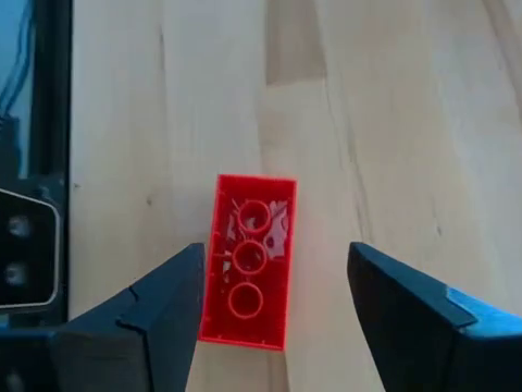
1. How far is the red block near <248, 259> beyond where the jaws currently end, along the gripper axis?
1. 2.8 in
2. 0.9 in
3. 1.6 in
2. 0.9 in
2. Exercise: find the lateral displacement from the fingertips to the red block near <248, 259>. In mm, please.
left by 10 mm
